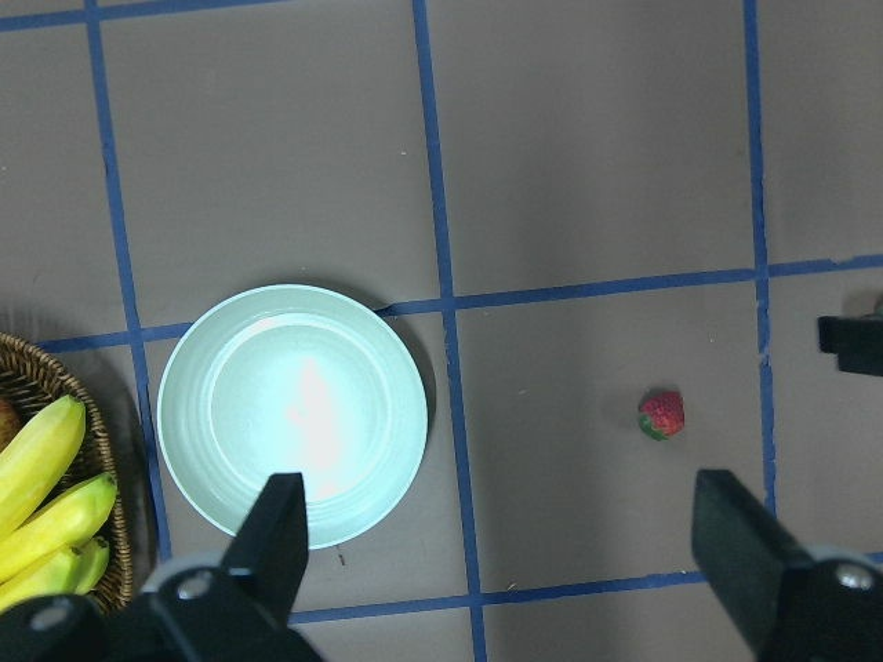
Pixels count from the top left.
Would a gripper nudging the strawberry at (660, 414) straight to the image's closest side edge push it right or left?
right

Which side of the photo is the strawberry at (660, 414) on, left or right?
right

